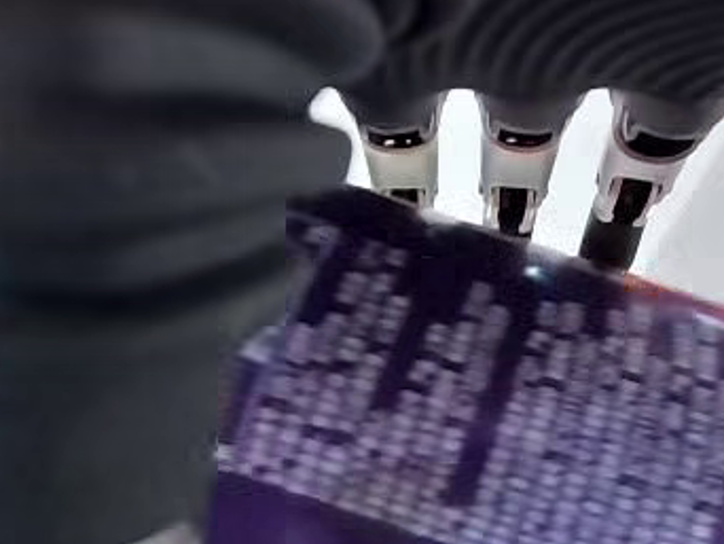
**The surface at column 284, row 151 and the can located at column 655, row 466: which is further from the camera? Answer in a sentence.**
Looking at the surface at column 284, row 151 and the can located at column 655, row 466, the one further back is the can located at column 655, row 466.

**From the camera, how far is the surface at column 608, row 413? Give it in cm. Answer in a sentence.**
Relative to the camera, the surface at column 608, row 413 sits at a depth of 8.6 centimetres.

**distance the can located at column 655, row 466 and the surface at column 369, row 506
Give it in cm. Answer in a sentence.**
The segment joining the can located at column 655, row 466 and the surface at column 369, row 506 has a length of 3.9 centimetres.

